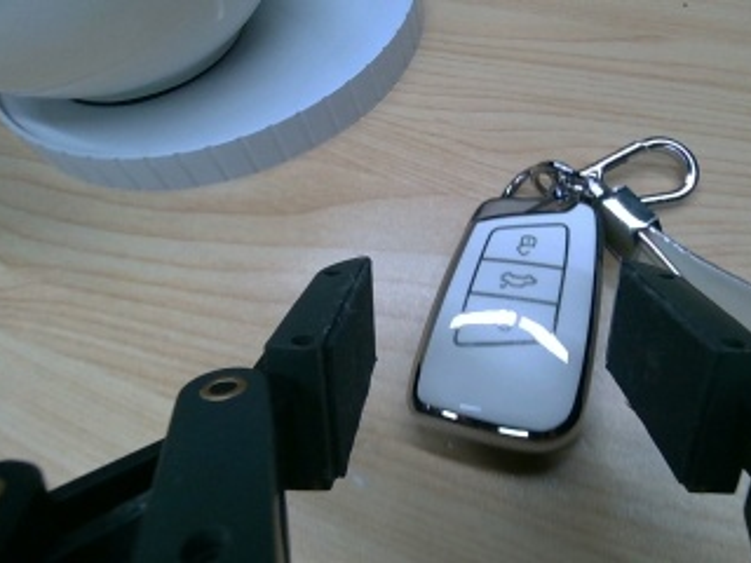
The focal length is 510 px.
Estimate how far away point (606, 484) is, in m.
0.117
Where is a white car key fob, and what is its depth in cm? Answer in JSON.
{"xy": [503, 364], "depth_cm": 11.5}
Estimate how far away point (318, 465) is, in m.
0.075
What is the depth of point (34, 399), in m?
0.137
